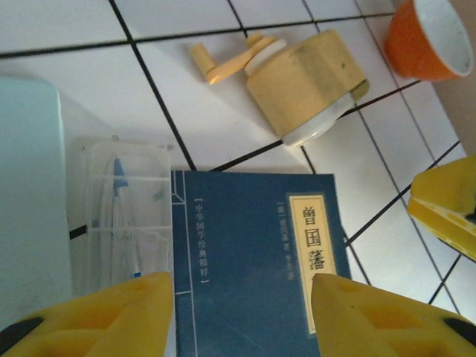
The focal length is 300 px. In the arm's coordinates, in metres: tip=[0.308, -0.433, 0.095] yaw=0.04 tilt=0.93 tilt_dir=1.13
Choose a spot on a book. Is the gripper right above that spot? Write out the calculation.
Book: pixel (253, 260)
Spot straight below the gripper: (159, 283)
Gap right in the image: about 0.055 m
Gap up in the image: about 0.014 m
Image right, in the arm's axes = (cos(yaw), sin(yaw)) = (cos(0.04), sin(0.04)) = (0.999, 0.040)
Image up, in the arm's axes = (-sin(yaw), cos(yaw)) = (-0.040, 0.999)
Move = gap right * image right + gap up * image up = 0.055 * (0.999, 0.040) + 0.014 * (-0.040, 0.999) = (0.054, 0.016) m
New position = tip + move = (0.308, -0.433) + (0.054, 0.016) = (0.362, -0.417) m
Distance to move = sqrt(0.054^2 + 0.016^2) = 0.056 m
Lined up (within 0.02 m)? 0.056 >= 0.02, so no
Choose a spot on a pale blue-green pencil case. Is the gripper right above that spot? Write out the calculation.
Pale blue-green pencil case: pixel (29, 200)
Spot straight below the gripper: (159, 283)
Gap right in the image: about -0.067 m
Gap up in the image: about 0.035 m
Image right, in the arm's axes = (cos(yaw), sin(yaw)) = (cos(0.04), sin(0.04)) = (0.999, 0.040)
Image up, in the arm's axes = (-sin(yaw), cos(yaw)) = (-0.040, 0.999)
Move = gap right * image right + gap up * image up = -0.067 * (0.999, 0.040) + 0.035 * (-0.040, 0.999) = (-0.068, 0.032) m
New position = tip + move = (0.308, -0.433) + (-0.068, 0.032) = (0.240, -0.401) m
Distance to move = sqrt((-0.068)^2 + 0.032^2) = 0.075 m
Lined up (within 0.02 m)? 0.075 >= 0.02, so no
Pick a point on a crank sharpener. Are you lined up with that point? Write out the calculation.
Crank sharpener: pixel (305, 81)
Spot straight below the gripper: (159, 283)
Gap right in the image: about 0.072 m
Gap up in the image: about 0.129 m
Image right, in the arm's axes = (cos(yaw), sin(yaw)) = (cos(0.04), sin(0.04)) = (0.999, 0.040)
Image up, in the arm's axes = (-sin(yaw), cos(yaw)) = (-0.040, 0.999)
Move = gap right * image right + gap up * image up = 0.072 * (0.999, 0.040) + 0.129 * (-0.040, 0.999) = (0.067, 0.132) m
New position = tip + move = (0.308, -0.433) + (0.067, 0.132) = (0.375, -0.301) m
Distance to move = sqrt(0.067^2 + 0.132^2) = 0.148 m
Lined up (within 0.02 m)? 0.148 >= 0.02, so no
